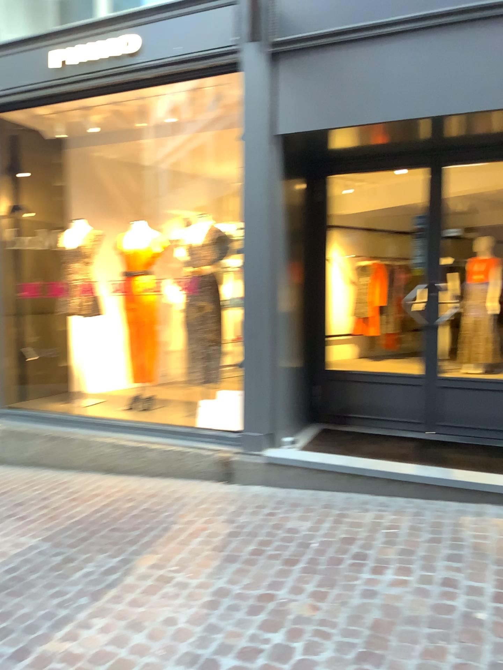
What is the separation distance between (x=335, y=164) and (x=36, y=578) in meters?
3.41

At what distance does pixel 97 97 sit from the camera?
4586 millimetres

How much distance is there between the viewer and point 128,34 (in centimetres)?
424

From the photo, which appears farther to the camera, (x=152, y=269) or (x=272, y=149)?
(x=152, y=269)

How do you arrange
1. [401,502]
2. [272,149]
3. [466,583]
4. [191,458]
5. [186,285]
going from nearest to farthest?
[466,583] → [401,502] → [272,149] → [191,458] → [186,285]

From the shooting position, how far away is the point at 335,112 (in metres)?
3.70

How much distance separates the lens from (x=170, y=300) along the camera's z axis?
15.9 feet

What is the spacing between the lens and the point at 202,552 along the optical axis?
116 inches

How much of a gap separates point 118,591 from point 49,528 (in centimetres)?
101

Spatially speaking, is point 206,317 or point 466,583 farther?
point 206,317

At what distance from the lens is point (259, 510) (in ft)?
11.4

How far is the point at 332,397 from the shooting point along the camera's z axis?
4.82m

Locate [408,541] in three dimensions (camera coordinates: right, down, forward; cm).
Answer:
(82, 112, 289)

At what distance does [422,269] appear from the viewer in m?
4.48

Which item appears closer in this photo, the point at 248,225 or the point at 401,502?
the point at 401,502

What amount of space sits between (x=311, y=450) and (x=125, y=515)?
1336 mm

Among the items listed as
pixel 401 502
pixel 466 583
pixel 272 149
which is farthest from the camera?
pixel 272 149

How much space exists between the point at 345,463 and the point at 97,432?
7.36 ft

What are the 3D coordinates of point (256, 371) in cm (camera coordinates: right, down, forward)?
(5, 32, 400)

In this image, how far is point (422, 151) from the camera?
161 inches

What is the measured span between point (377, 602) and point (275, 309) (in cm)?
211

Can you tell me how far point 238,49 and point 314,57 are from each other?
1.88 ft

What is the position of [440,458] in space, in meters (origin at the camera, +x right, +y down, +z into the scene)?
(1.28, 0.88, 3.74)
